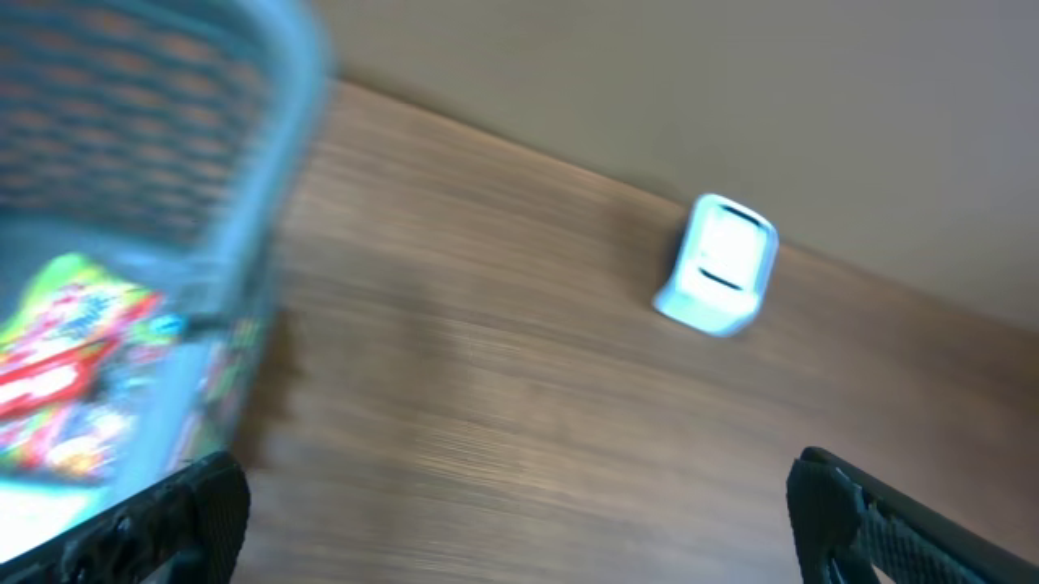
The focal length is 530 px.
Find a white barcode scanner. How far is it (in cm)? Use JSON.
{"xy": [711, 294], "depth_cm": 54.1}
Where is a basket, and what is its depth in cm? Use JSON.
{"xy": [164, 90], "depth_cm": 28.8}
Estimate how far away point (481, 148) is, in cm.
60.8
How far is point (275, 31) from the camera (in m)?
0.222
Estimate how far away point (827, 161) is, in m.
0.574
